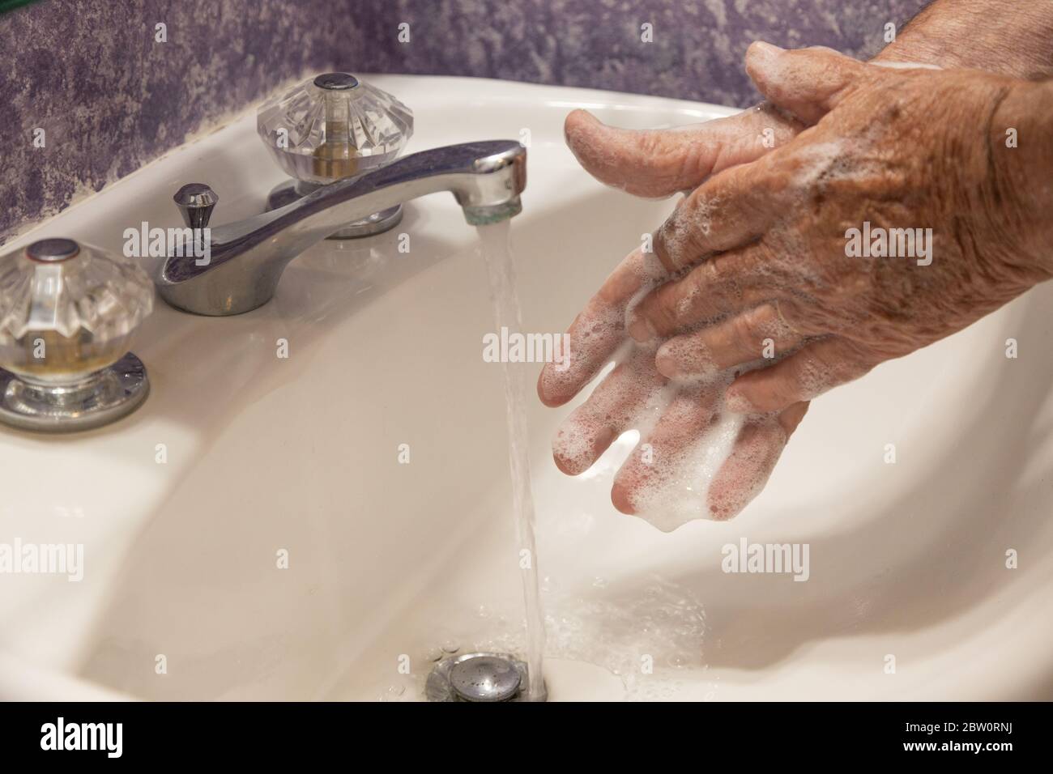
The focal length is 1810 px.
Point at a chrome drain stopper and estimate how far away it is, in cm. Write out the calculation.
Location: (478, 678)
Edges: (428, 680), (526, 676)
Span in pixels = sqrt((526 - 428)**2 + (680 - 676)**2) = 98 px
True span ~ 3.7 cm
Depth = focal length * true span / span in pixels = 1810 * 3.7 / 98 = 68.3 cm
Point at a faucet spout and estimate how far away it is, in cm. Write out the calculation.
Location: (325, 213)
Edges: (154, 279), (523, 153)
Span in pixels = sqrt((523 - 154)**2 + (279 - 153)**2) = 390 px
True span ~ 13.4 cm
Depth = focal length * true span / span in pixels = 1810 * 13.4 / 390 = 62.2 cm
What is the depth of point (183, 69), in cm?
73.2
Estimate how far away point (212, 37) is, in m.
0.749
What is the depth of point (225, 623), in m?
0.616
